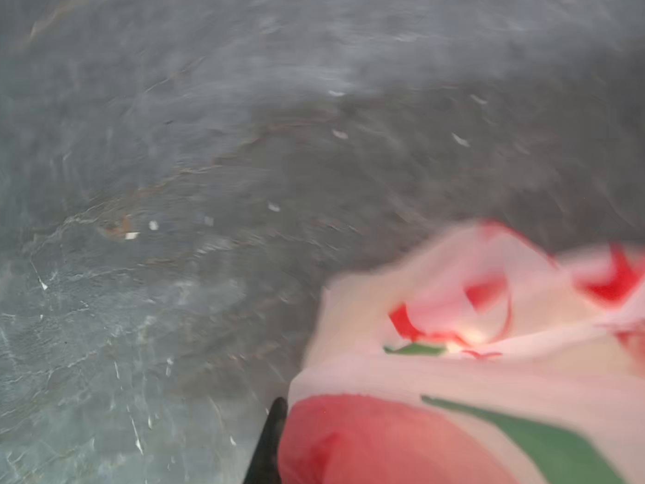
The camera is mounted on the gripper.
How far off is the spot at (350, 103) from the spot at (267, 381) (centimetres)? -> 16.2
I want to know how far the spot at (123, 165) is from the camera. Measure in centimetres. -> 17.8
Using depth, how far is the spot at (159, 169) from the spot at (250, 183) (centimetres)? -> 5.6
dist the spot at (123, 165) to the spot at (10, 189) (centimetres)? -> 7.0
